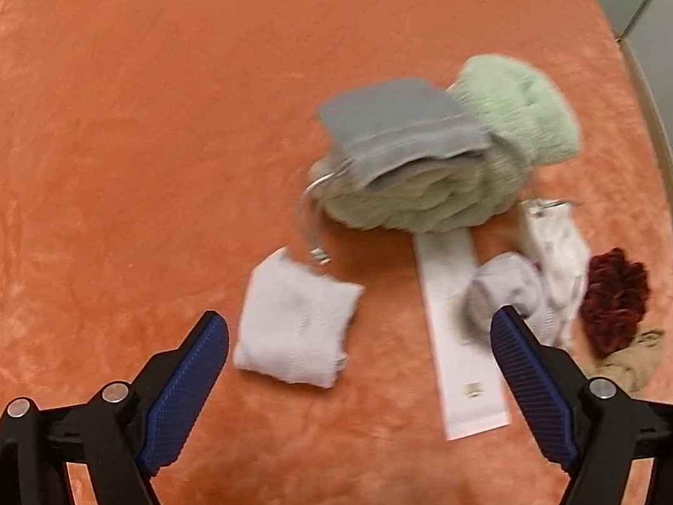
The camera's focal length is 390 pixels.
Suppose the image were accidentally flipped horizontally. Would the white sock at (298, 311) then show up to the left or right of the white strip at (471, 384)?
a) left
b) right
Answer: b)
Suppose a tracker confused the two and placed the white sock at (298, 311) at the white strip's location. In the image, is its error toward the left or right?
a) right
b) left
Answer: a)
